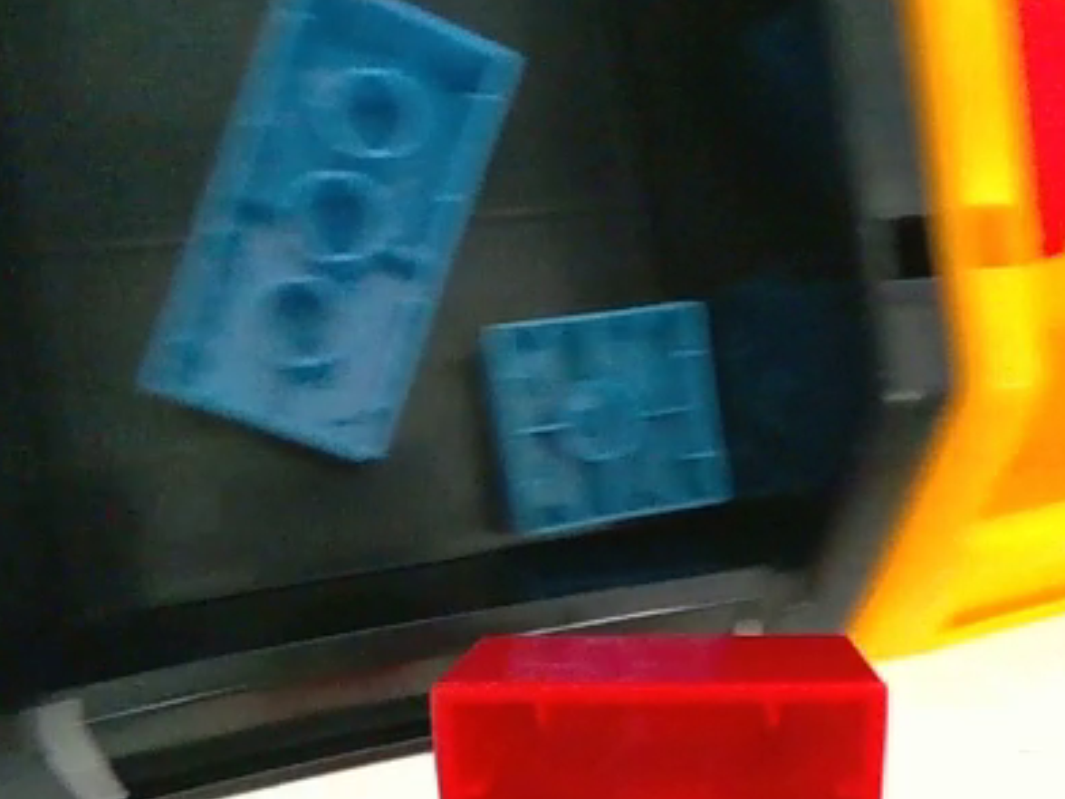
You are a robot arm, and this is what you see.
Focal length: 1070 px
<question>What is the longest dimension of the blue lego seen at column 365, row 120 in mm? Just the number.</question>
<answer>64</answer>
<question>The blue lego seen at column 365, row 120 width in mm? Just the number.</question>
<answer>34</answer>
<question>Need depth of the red lego seen at column 661, row 797 from the camera. (in mm) Just the number.</question>
<answer>68</answer>
